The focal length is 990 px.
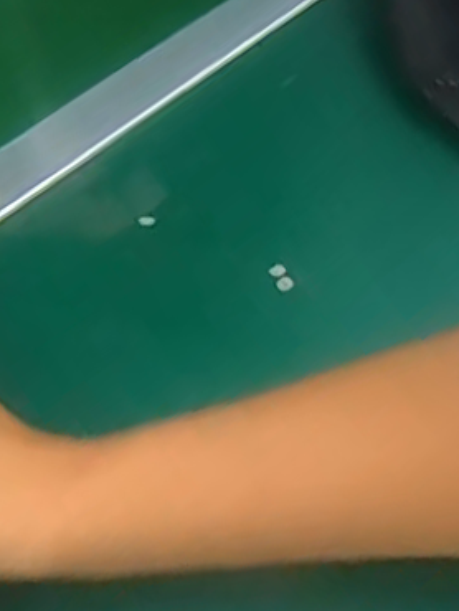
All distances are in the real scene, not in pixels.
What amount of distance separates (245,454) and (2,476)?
8.0 cm

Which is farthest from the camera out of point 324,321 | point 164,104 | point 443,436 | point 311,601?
point 164,104

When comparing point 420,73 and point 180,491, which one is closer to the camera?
point 180,491

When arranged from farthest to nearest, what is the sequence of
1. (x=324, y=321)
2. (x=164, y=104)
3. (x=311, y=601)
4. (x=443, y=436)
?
(x=164, y=104), (x=324, y=321), (x=311, y=601), (x=443, y=436)

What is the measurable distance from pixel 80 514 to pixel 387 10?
34.9 centimetres

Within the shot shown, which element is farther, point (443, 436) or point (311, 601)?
point (311, 601)

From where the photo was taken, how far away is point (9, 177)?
1.771ft

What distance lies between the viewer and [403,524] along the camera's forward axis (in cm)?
35.2

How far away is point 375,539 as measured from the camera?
0.355m

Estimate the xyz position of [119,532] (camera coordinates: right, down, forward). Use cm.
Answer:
(-3.6, 7.5, 34.6)

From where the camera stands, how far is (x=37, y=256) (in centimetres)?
51.4

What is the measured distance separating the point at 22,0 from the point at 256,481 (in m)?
0.814

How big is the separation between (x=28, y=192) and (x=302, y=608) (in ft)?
0.845

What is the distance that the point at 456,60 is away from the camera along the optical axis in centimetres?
56.0

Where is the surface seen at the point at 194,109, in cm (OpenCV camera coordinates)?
(-2.0, -11.1, 55.9)

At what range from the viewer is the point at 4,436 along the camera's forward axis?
13.85 inches

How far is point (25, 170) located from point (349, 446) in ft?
0.899

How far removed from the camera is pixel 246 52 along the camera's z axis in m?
0.577

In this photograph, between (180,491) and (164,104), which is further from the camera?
(164,104)

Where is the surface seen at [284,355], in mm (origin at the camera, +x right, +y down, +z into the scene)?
(28, 25, 497)

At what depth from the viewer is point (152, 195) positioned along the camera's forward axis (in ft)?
1.723

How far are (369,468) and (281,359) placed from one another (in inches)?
6.06

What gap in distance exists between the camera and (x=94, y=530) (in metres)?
0.344
